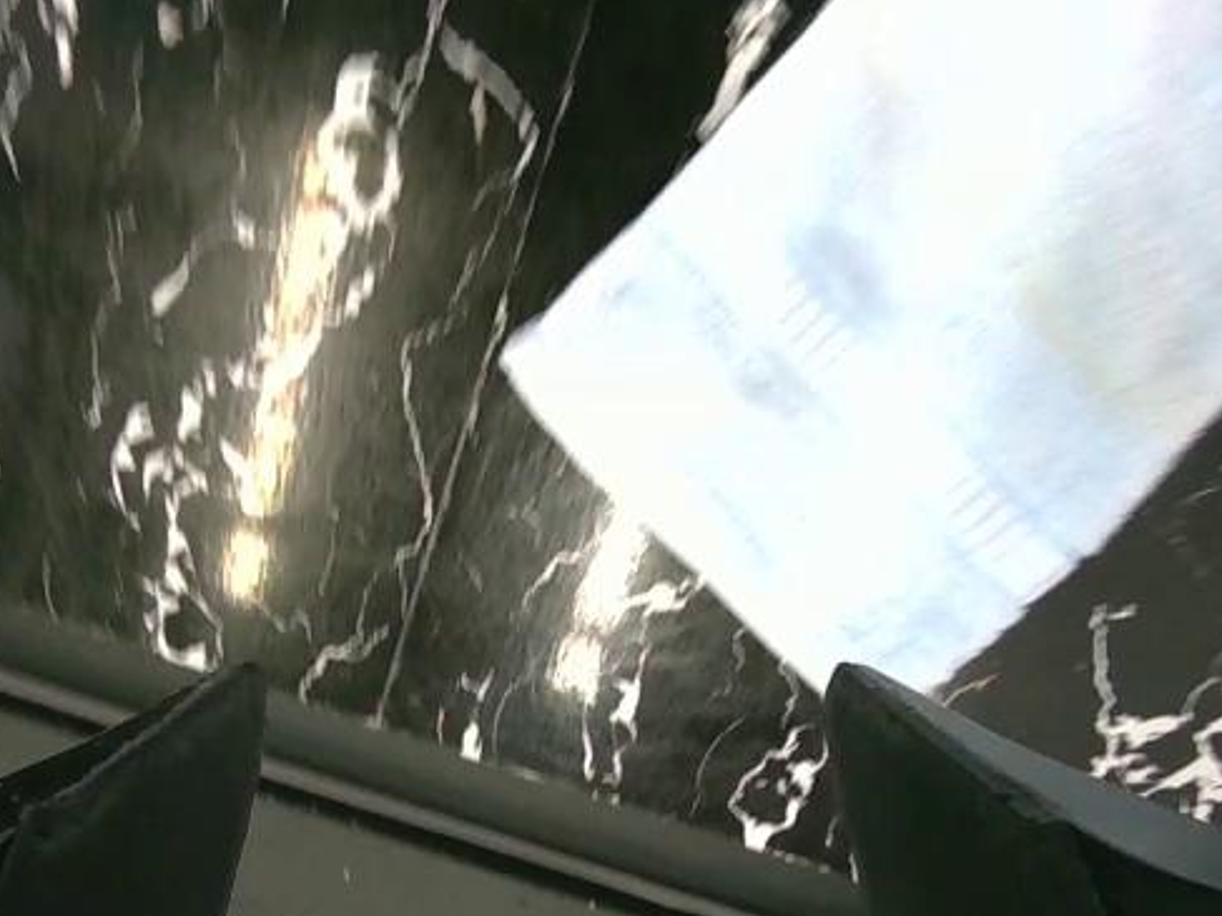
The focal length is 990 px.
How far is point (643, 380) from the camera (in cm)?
29.3
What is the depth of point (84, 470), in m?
0.323
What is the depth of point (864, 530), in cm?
30.2
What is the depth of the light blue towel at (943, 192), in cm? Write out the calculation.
Real span ~ 16.0 cm
Edges: (790, 48), (1198, 432)
Span in pixels = sqrt((1198 - 790)**2 + (432 - 48)**2) = 560 px
Distance = focal length * real span / span in pixels = 990 * 16.0 / 560 = 28.3 cm
